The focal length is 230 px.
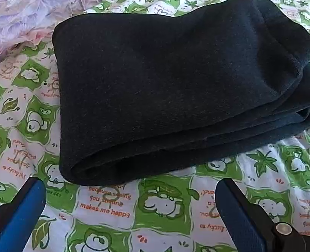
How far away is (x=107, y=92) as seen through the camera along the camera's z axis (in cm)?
14.0

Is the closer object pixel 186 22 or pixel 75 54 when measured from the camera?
pixel 75 54

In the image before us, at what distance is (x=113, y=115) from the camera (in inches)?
5.19

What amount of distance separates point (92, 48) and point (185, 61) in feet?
0.226

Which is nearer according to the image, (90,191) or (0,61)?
(90,191)

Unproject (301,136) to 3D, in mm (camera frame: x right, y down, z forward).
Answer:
(146, 12, 199)

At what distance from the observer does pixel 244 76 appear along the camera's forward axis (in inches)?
6.20

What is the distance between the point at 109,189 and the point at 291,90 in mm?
163

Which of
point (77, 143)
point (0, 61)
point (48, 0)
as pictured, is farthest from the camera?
point (48, 0)

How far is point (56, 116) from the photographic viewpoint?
199mm

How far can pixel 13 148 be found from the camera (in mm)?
169

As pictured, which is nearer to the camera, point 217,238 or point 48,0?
point 217,238

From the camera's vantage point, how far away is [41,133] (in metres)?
0.185

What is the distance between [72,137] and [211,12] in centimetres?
15.7

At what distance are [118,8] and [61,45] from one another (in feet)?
0.606

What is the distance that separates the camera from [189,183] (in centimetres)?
16.3

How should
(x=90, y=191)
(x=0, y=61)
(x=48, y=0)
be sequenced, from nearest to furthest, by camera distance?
(x=90, y=191) → (x=0, y=61) → (x=48, y=0)

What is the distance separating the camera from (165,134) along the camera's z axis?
0.442ft

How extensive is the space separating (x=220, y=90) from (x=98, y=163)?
9.0cm

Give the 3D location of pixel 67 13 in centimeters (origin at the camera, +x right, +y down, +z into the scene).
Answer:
(-13.1, -17.2, 31.0)

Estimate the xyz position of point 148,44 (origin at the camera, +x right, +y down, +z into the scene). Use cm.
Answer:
(-0.4, -6.2, 17.1)

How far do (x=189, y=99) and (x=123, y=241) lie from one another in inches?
3.85

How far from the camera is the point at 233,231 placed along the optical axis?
0.091 m
